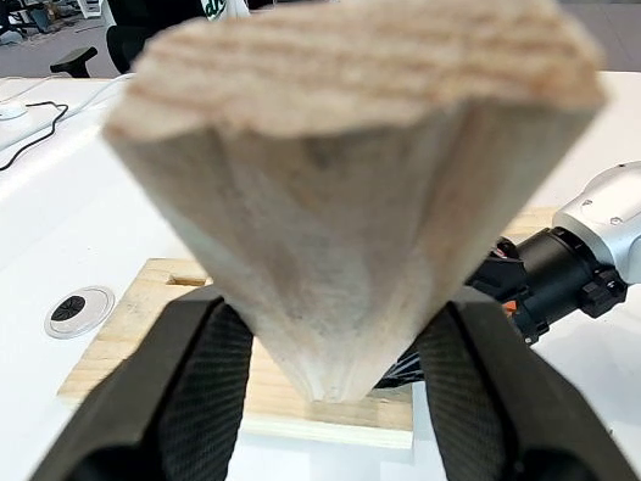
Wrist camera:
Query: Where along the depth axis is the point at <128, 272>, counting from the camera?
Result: Approx. 32 cm.
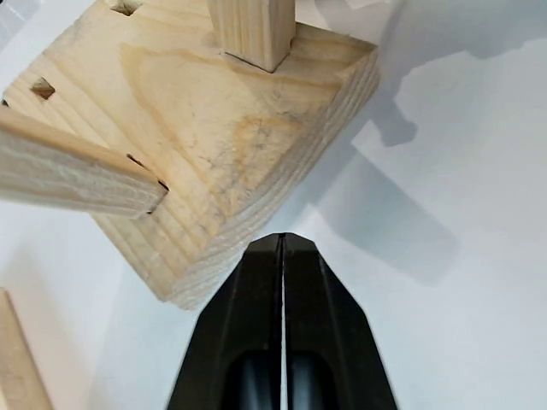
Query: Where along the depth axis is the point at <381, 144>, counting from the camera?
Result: Approx. 13 cm.
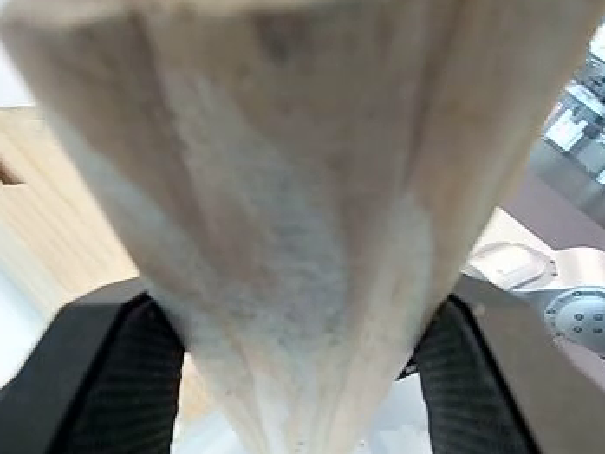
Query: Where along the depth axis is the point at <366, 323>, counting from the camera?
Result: Approx. 7 cm.
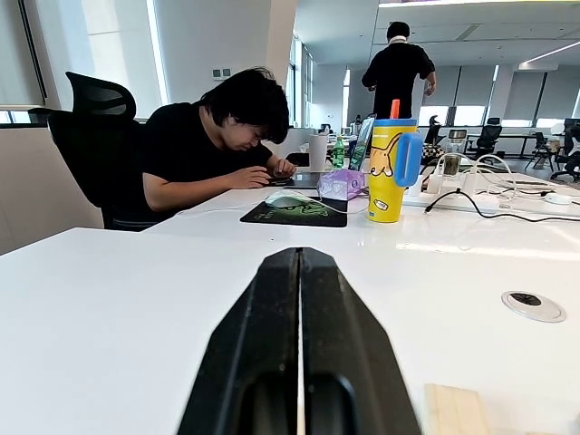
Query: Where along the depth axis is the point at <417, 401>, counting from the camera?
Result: Approx. 20 cm.
